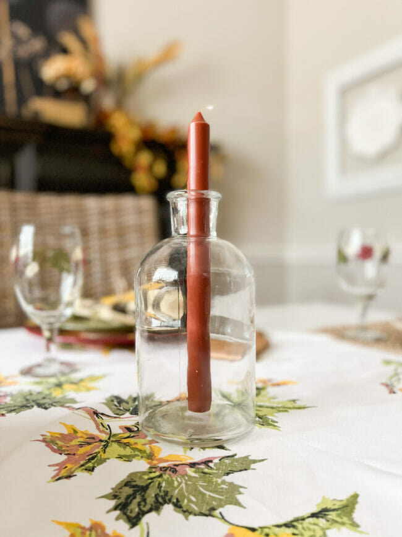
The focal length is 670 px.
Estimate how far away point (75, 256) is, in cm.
80.2
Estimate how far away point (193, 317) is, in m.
0.55
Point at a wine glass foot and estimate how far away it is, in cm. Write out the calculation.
Position in the image: (49, 368)
Edge pixels: (20, 371), (78, 366)
Size in pixels = sqrt((78 - 20)^2 + (371 - 366)^2) = 58 px
Physical size ≈ 6.5 cm
Depth = focal length * physical size / size in pixels = 670 * 6.5 / 58 = 75.1 cm
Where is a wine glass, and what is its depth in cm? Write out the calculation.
Position in the image: (47, 284)
Edge pixels: (46, 226), (49, 376)
Size in pixels = sqrt((49 - 46)^2 + (376 - 226)^2) = 150 px
Physical size ≈ 17.2 cm
Depth = focal length * physical size / size in pixels = 670 * 17.2 / 150 = 76.8 cm
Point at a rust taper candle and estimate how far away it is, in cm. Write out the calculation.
Position in the image: (199, 268)
Edge pixels: (199, 112), (199, 409)
Size in pixels = 409 - 112 = 297 px
Physical size ≈ 24.3 cm
Depth = focal length * physical size / size in pixels = 670 * 24.3 / 297 = 54.8 cm
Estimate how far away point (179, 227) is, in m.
0.57
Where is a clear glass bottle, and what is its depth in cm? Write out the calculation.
Position in the image: (172, 337)
Edge pixels: (187, 192), (198, 445)
Size in pixels = sqrt((198 - 187)^2 + (445 - 192)^2) = 253 px
Physical size ≈ 21.5 cm
Depth = focal length * physical size / size in pixels = 670 * 21.5 / 253 = 56.9 cm
